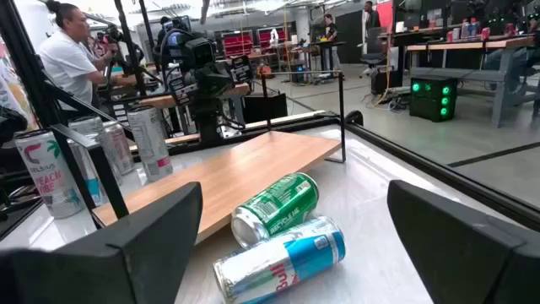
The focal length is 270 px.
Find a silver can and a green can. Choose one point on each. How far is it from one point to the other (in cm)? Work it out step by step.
Silver can: pixel (143, 117), depth ≈ 53.5 cm
Green can: pixel (278, 208), depth ≈ 34.7 cm
Offset in the image plane ≈ 29.3 cm
Depth offset = 53.5 - 34.7 = 18.8 cm
Distance = sqrt(offset in the image plane^2 + depth offset^2) = sqrt(29.3^2 + 18.8^2) = 34.8 cm
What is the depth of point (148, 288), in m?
0.067
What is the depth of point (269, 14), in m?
4.525
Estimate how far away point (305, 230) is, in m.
0.308
